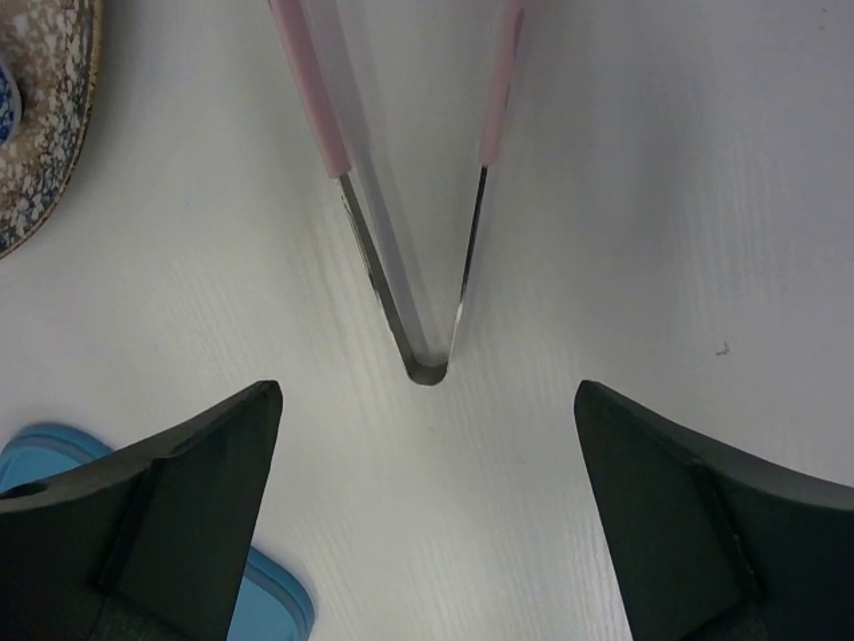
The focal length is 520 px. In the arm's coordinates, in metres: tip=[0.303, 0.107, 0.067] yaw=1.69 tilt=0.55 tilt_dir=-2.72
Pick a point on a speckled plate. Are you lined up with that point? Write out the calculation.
Speckled plate: at (48, 36)
Where the gripper would land: (455, 324)
Offset right in the image ≈ -0.140 m
Offset up in the image ≈ 0.102 m
Image right, in the arm's axes = (cos(yaw), sin(yaw)) = (cos(1.69), sin(1.69)) = (-0.119, 0.993)
Image up, in the arm's axes = (-sin(yaw), cos(yaw)) = (-0.993, -0.119)
Move = offset right × image right + offset up × image up = -0.140 × (-0.119, 0.993) + 0.102 × (-0.993, -0.119) = (-0.085, -0.151) m
Target = tip + move = (0.303, 0.107) + (-0.085, -0.151) = (0.218, -0.044) m
Distance to move = √((-0.085)² + (-0.151)²) = 0.173 m
Lined up (within 0.02 m)? 0.173 ≥ 0.02, so no
